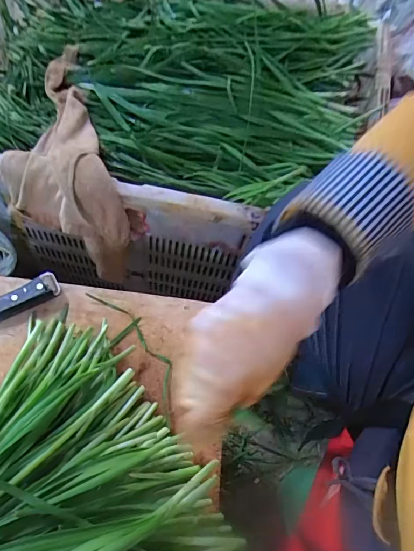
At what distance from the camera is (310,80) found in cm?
74.4

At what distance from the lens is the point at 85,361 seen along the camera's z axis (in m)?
0.371

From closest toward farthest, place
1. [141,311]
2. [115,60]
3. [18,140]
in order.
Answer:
[141,311]
[18,140]
[115,60]

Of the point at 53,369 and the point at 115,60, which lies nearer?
the point at 53,369

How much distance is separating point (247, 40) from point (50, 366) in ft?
1.948

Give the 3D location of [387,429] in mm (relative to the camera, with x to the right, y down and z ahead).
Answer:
(162, 143, 341)

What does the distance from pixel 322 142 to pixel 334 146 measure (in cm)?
1.8

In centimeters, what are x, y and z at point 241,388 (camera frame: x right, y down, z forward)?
(2.3, 7.8, 24.8)

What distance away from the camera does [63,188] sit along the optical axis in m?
0.524

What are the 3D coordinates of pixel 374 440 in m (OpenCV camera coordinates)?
(0.152, 0.154, 0.340)

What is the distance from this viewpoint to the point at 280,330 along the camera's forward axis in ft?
0.867

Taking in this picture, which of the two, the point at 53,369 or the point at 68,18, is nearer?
the point at 53,369

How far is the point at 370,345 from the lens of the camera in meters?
0.413

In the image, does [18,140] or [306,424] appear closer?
[18,140]

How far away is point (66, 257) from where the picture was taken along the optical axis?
0.752m

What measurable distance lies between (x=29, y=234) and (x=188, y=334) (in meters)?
0.420

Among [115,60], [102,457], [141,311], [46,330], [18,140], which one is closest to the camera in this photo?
[102,457]

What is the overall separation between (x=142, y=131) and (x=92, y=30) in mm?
214

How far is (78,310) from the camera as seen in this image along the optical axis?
17.33 inches

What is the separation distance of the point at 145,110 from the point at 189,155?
10.7cm

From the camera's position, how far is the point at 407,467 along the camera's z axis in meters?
0.215

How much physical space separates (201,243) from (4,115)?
35.7cm

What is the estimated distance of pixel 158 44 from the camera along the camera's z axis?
0.719 m
